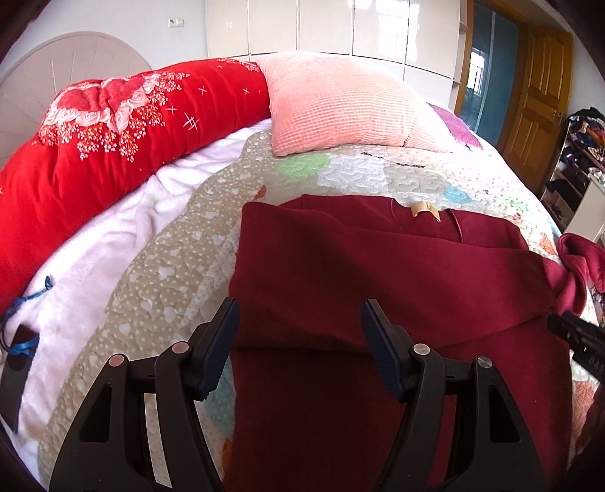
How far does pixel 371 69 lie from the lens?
37.2cm

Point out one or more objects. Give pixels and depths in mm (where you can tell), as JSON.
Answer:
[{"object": "dark red fleece garment", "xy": [378, 280], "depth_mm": 180}, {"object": "pink pillow", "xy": [340, 106], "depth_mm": 335}, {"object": "white blanket", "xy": [95, 257]}, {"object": "tan neck label", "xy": [424, 209], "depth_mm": 251}, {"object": "quilted bedspread", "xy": [170, 265], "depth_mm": 209}, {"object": "red floral duvet", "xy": [95, 144]}]

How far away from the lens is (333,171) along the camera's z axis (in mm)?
332

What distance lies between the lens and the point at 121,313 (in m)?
0.163

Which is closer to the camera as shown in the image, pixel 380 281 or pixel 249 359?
pixel 249 359

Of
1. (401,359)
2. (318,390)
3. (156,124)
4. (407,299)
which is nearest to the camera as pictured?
(401,359)

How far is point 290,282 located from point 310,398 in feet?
0.279

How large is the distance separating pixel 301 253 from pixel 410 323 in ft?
0.343

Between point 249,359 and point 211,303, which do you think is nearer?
point 249,359

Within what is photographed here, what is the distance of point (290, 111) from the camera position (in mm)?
344

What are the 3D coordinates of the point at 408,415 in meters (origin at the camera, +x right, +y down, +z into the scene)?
(0.031, 0.047, 0.048)

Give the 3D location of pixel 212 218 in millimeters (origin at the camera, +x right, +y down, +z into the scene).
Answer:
(-103, -35, 263)

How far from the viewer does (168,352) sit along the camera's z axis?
0.226 ft

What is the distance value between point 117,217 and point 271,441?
0.352 meters

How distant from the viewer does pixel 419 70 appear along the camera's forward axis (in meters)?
1.243

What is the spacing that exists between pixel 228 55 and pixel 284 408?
2.329 m

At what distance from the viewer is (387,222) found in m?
0.243

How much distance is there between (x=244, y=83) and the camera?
1.402 ft
